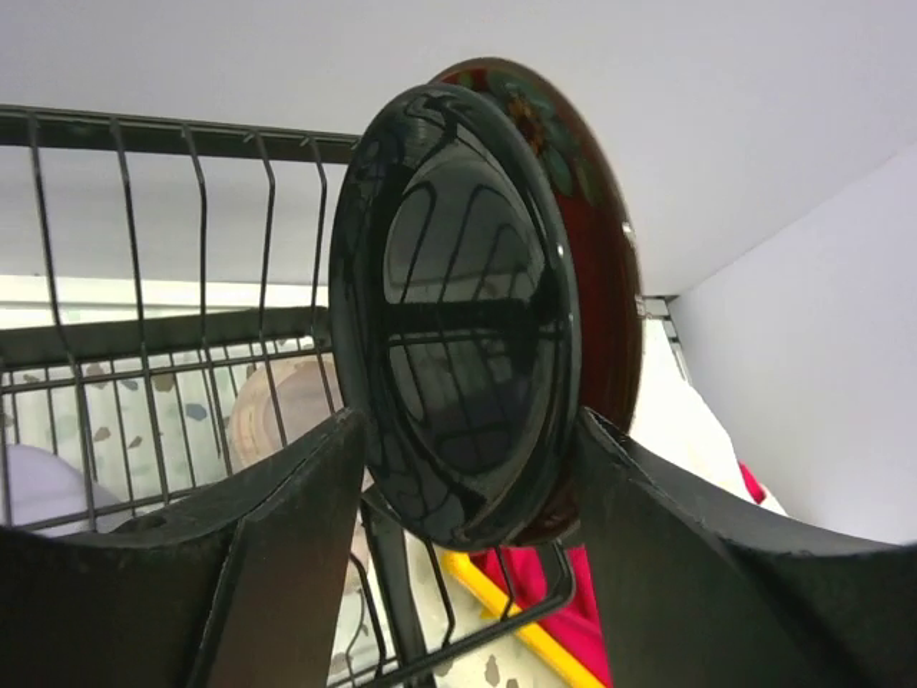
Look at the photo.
If the camera pans left, will the dish rack at pixel (247, 337) drift toward the middle of the frame?
=> Yes
If this photo were rotated 180 degrees, would the dish rack at pixel (247, 337) end up left of centre?
=> No
